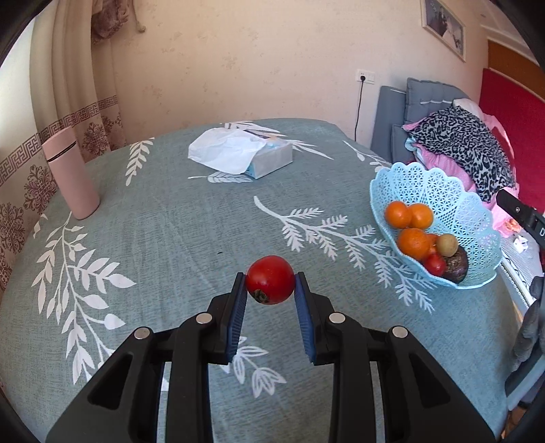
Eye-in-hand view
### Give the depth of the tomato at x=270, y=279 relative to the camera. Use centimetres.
Around 11.1cm.

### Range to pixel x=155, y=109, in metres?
Around 0.873m.

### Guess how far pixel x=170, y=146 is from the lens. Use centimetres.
Around 40.4cm.

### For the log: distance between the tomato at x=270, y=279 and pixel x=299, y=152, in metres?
Around 0.353m.

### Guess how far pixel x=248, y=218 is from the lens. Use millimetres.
Around 268mm.

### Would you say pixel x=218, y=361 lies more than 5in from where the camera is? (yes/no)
No.

